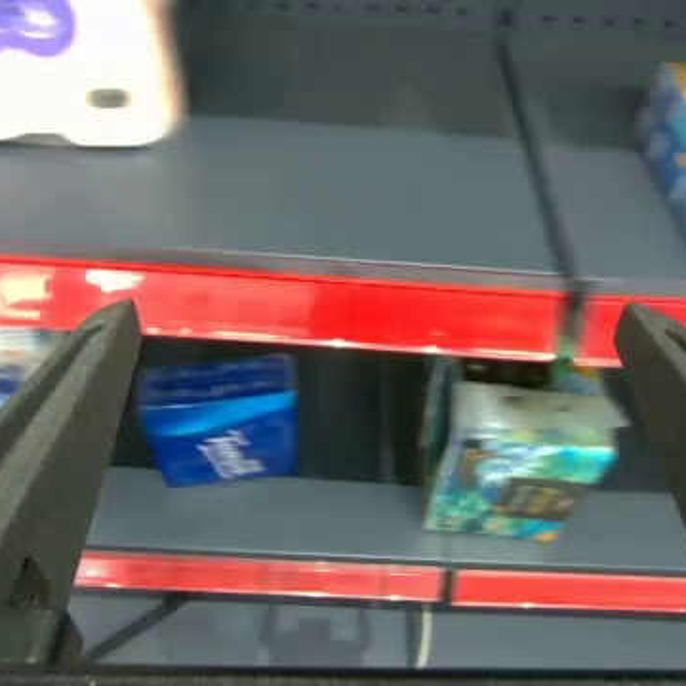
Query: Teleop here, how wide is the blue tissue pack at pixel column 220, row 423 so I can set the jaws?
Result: 14.7 centimeters
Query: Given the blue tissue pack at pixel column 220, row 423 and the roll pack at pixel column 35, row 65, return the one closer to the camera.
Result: The roll pack
